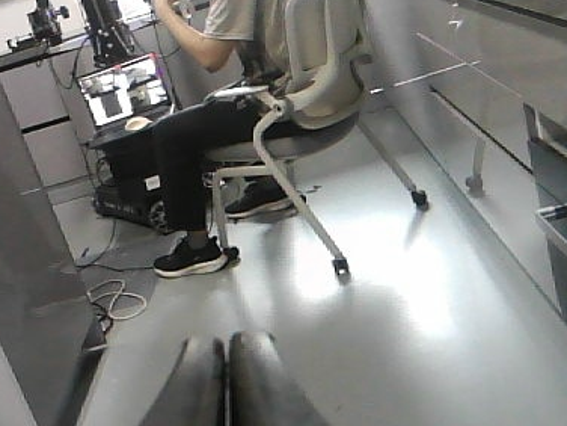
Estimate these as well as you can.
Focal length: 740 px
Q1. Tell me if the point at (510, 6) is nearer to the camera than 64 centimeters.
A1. no

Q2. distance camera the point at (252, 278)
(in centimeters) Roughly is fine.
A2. 247 centimeters

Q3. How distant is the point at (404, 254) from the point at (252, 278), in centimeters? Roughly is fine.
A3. 50 centimeters

